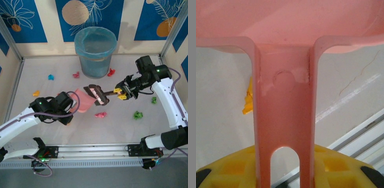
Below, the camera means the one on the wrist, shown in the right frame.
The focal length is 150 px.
Question: Which has the larger depth value, the spot at pixel (x=331, y=137) or the orange scrap located at (x=248, y=103)?
Answer: The spot at pixel (x=331, y=137)

Question: Which has the larger depth value, the spot at pixel (x=344, y=20) or the spot at pixel (x=315, y=66)?
Answer: The spot at pixel (x=344, y=20)

Question: Which has the larger depth value, the spot at pixel (x=300, y=59) or the spot at pixel (x=332, y=123)?
Answer: The spot at pixel (x=332, y=123)

Question: Which has the larger depth value, the spot at pixel (x=314, y=21) or the spot at pixel (x=223, y=131)?
Answer: The spot at pixel (x=223, y=131)

